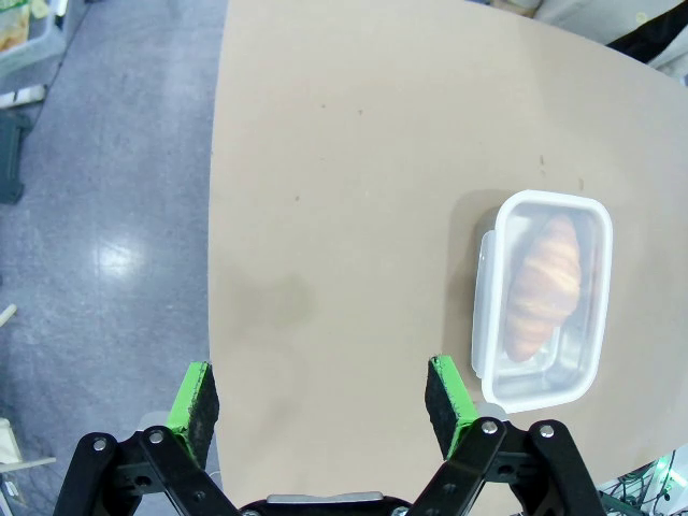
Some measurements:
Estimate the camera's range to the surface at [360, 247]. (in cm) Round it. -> 34 centimeters.
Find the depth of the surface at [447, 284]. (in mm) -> 348 millimeters.
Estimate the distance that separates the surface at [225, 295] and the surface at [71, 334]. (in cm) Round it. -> 120 centimeters.
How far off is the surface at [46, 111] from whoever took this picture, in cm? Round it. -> 105 centimeters.
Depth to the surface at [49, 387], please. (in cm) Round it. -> 116 centimeters.
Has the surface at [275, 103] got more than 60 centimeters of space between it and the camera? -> No.
